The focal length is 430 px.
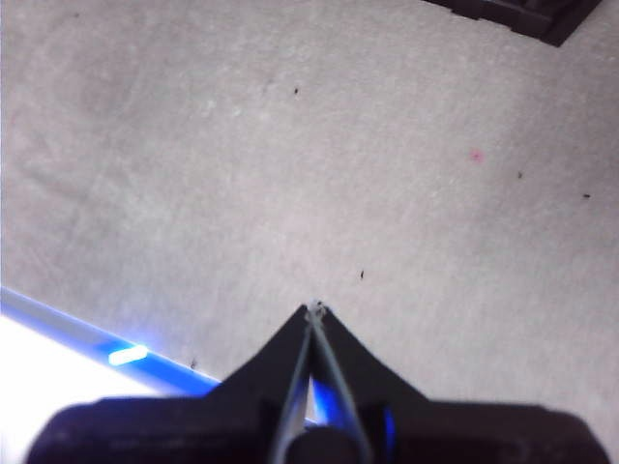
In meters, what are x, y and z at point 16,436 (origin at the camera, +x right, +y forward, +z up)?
(-0.271, 0.391, -0.186)

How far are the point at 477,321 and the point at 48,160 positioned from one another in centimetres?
39.6

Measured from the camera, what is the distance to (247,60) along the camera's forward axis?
378mm

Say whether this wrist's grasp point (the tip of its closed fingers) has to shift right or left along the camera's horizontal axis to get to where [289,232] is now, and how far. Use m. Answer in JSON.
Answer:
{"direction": "left", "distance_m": 0.023}

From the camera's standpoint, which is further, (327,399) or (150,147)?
(150,147)

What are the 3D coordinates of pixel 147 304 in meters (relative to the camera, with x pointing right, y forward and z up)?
(-0.148, 0.381, -0.064)

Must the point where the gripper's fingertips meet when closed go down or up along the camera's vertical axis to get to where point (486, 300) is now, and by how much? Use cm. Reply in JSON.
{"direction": "down", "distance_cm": 3.0}

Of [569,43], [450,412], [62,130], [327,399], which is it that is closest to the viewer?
[450,412]

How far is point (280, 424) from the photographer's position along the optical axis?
3.02 inches

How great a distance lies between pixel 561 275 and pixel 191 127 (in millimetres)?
330

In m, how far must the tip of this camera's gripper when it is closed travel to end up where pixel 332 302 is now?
0.233

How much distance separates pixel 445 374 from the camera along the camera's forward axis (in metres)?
0.353

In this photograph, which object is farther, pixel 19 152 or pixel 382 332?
pixel 19 152

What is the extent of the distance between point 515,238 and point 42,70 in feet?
1.434

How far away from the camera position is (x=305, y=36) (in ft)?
1.225

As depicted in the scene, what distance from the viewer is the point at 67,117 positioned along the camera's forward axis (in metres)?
0.392

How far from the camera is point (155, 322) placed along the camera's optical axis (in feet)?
1.246

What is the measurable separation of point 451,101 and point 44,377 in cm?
42.7

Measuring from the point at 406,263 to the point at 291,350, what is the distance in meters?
0.272

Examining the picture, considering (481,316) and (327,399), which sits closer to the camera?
(327,399)

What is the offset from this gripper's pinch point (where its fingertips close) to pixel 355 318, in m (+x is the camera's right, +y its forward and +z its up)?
(0.032, 0.228, -0.047)

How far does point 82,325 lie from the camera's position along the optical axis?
0.388 metres

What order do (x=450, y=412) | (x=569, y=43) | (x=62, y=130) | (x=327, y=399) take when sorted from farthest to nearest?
(x=62, y=130)
(x=569, y=43)
(x=327, y=399)
(x=450, y=412)

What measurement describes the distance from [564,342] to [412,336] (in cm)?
11.7

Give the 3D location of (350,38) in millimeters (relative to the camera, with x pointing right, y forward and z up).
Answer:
(28, 369, 163)

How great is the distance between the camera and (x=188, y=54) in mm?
383

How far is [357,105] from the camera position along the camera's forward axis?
367 millimetres
